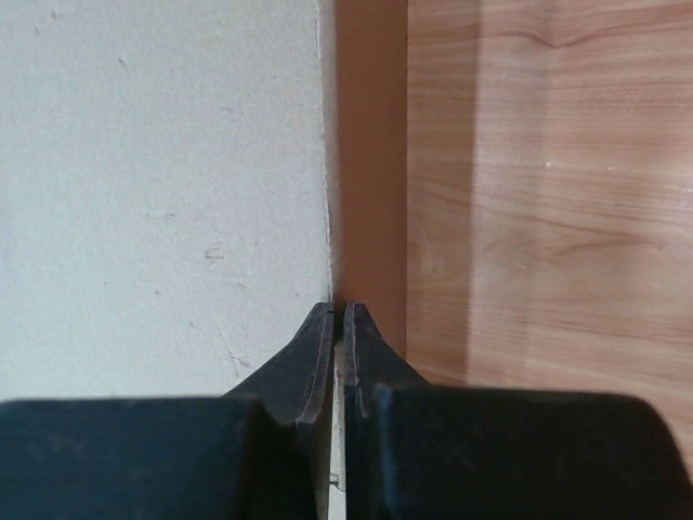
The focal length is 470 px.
Kindly provide the distance between pixel 218,197 and pixel 20,100.
A) 0.08 m
B) 0.12 m
C) 0.17 m
D) 0.05 m
Answer: B
Depth estimate for pixel 20,100, please.
A) 0.41 m
B) 0.20 m
Answer: B
Please compute the straight-line distance between pixel 284,304 and pixel 433,267.
A) 0.13 m
B) 0.04 m
C) 0.07 m
Answer: C
